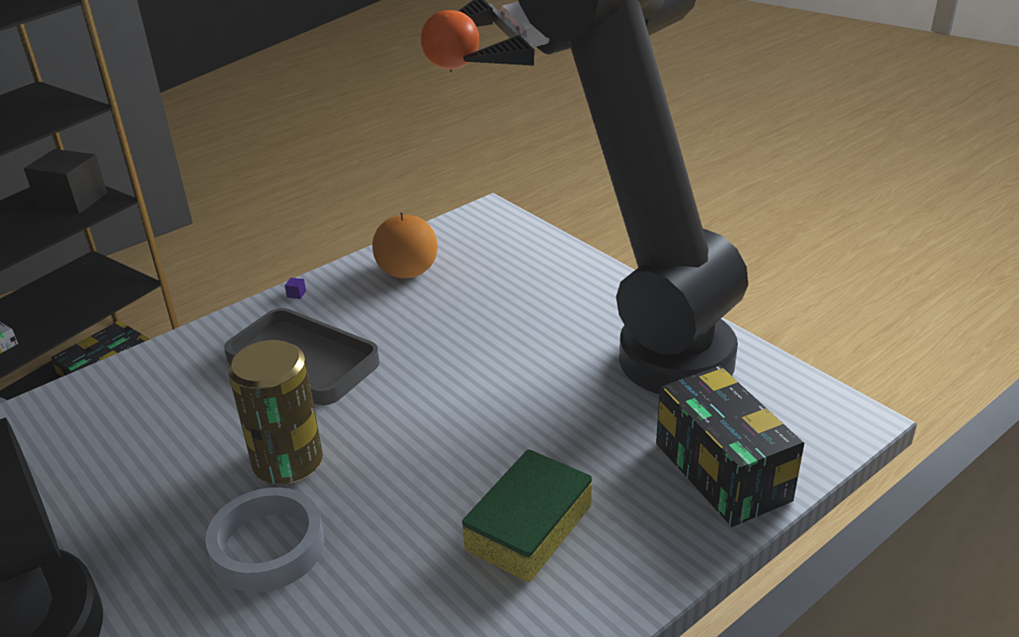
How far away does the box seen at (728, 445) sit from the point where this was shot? 82.8 centimeters.
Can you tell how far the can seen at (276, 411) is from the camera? 85.2 centimeters.
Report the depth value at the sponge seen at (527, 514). 81.7 centimeters.
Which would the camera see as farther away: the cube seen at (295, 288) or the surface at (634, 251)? The cube seen at (295, 288).
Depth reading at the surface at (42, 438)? 96.9 centimeters.
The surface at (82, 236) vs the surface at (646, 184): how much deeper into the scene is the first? 166.5 centimeters.
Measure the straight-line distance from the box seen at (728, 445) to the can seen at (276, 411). 38.6 centimeters.
